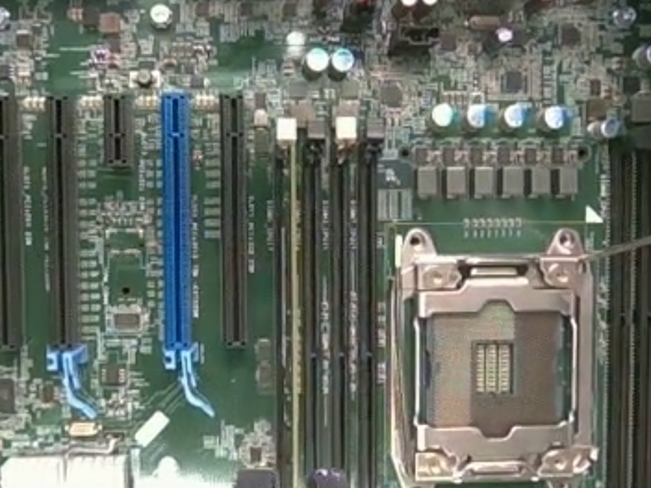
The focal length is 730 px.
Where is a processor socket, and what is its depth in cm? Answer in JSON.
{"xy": [490, 329], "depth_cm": 26.8}
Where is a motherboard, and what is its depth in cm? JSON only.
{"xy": [293, 212], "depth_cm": 25.9}
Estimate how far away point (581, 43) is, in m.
0.268
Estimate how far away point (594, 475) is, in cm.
27.5
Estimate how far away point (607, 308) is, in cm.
27.2
